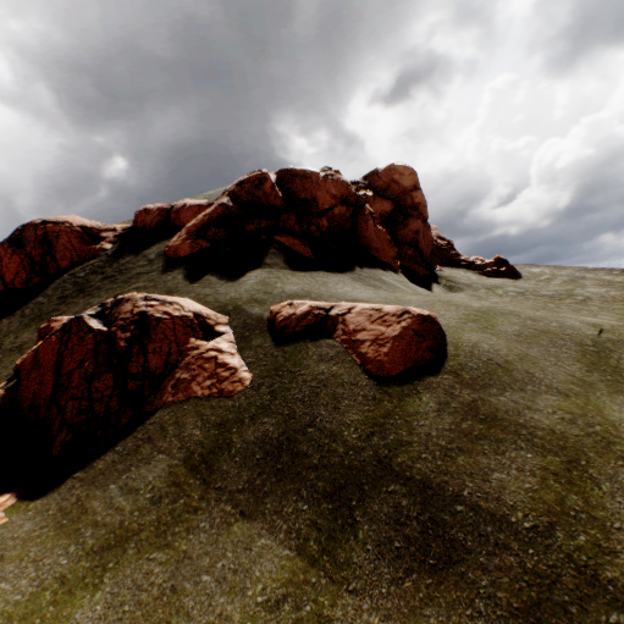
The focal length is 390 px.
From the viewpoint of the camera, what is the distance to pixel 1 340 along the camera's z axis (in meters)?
15.9

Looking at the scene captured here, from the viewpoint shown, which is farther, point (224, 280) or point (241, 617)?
point (224, 280)

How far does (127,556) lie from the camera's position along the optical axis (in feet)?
21.4

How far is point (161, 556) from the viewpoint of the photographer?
642 centimetres

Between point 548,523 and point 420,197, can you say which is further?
point 420,197

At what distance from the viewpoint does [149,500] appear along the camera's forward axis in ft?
24.5

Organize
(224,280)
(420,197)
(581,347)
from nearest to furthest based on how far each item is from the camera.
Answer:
1. (581,347)
2. (224,280)
3. (420,197)

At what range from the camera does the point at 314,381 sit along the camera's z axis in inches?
369

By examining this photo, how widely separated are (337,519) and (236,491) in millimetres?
2111

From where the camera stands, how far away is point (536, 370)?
947 cm

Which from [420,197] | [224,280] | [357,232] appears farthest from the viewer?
[420,197]

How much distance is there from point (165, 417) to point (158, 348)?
218cm

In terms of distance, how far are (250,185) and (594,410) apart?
16.4 m

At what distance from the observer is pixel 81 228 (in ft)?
70.1

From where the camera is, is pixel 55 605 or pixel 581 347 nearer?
pixel 55 605

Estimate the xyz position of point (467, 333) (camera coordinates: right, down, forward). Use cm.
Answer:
(432, 63, 1076)

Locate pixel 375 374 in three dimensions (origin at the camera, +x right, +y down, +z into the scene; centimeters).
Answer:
(152, 150, 920)

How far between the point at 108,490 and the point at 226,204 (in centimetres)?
1337

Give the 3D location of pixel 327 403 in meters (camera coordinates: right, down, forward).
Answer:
(0.37, 2.08, 8.68)

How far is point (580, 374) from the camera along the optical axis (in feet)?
32.5

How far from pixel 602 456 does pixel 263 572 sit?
6.48 metres

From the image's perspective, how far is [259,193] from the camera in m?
19.2

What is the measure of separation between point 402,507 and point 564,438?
365 cm
